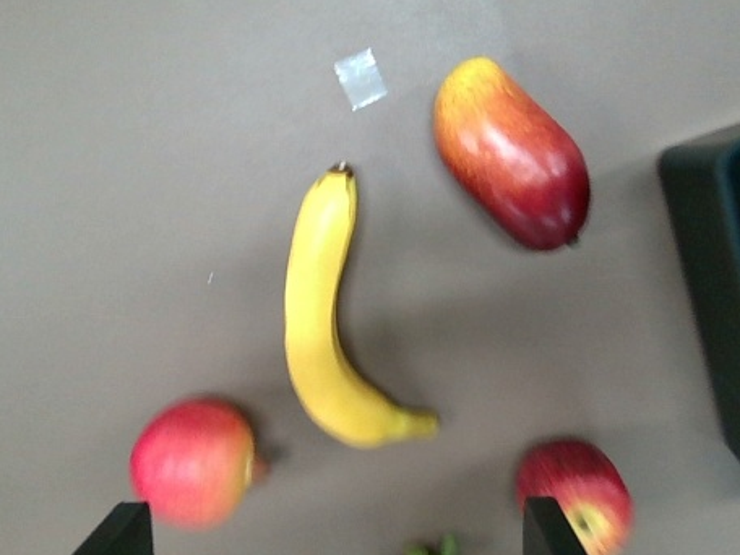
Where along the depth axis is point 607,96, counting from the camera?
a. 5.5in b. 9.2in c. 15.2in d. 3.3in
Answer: c. 15.2in
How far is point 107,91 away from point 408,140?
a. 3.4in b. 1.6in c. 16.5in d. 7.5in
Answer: d. 7.5in
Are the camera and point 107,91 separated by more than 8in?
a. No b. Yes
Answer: b. Yes
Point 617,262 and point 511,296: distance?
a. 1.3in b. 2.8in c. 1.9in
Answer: b. 2.8in
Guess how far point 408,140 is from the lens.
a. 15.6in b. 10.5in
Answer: a. 15.6in
